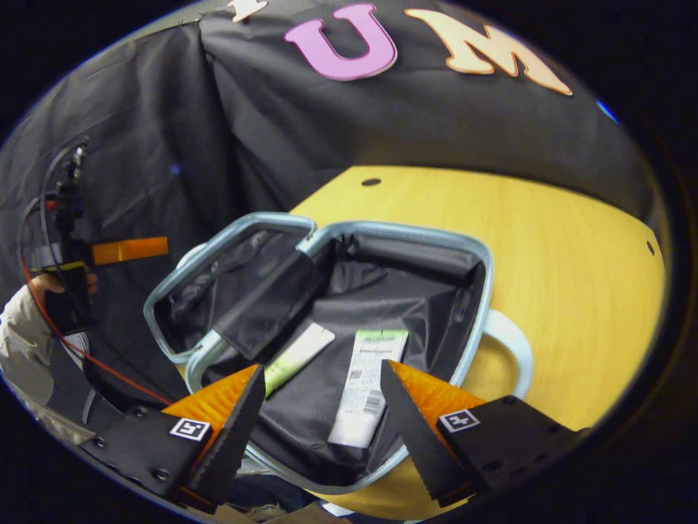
**Question:** Depth estimate for the spot at pixel (375, 242), please. (Unit: inches) Return JSON.
**Answer:** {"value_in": 12.7}

**Question:** What is the direct line distance between the spot at pixel (223, 121) and the spot at pixel (419, 293)? (Unit: inches) Return JSON.
**Answer:** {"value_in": 33.7}

**Question:** Quick one: depth of the spot at pixel (432, 345)? (Unit: inches) Return JSON.
**Answer:** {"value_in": 9.5}

**Question:** Of the spot at pixel (419, 293) and the spot at pixel (223, 121), which lies nearer to the camera? Return JSON.
**Answer:** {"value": "spot at pixel (419, 293)"}

**Question:** How much distance separates the camera from the spot at pixel (234, 223)? (Unit: inches) Return JSON.
**Answer:** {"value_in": 17.1}

**Question:** Given 30 inches, is the spot at pixel (426, 245) nearer the camera than that? Return JSON.
**Answer:** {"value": true}

**Question:** Taking 17 inches as the threshold, is the spot at pixel (329, 424) beyond it from the camera? Return JSON.
**Answer:** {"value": false}

